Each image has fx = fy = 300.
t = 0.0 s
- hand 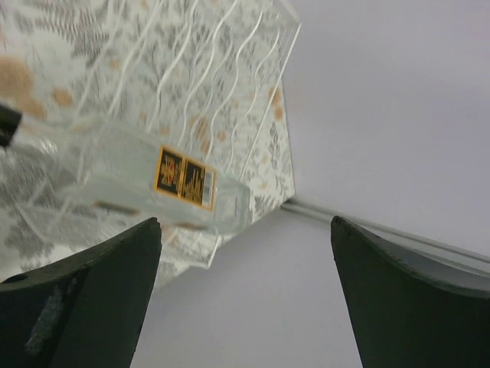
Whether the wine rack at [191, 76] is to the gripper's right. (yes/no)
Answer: No
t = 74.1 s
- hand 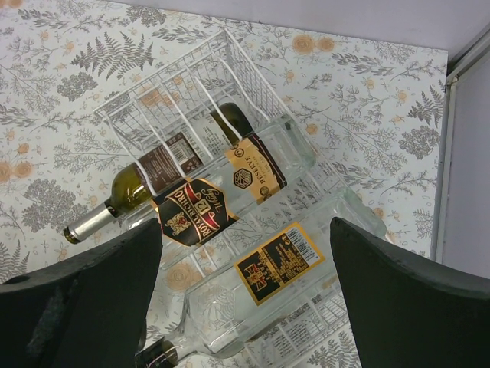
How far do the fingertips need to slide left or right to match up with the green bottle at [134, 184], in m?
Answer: Left 0.14 m
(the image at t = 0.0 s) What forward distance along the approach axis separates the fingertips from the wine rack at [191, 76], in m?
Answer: 0.37 m
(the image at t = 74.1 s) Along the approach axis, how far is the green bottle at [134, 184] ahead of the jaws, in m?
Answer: 0.17 m
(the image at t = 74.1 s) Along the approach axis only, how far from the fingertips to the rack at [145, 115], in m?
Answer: 0.35 m
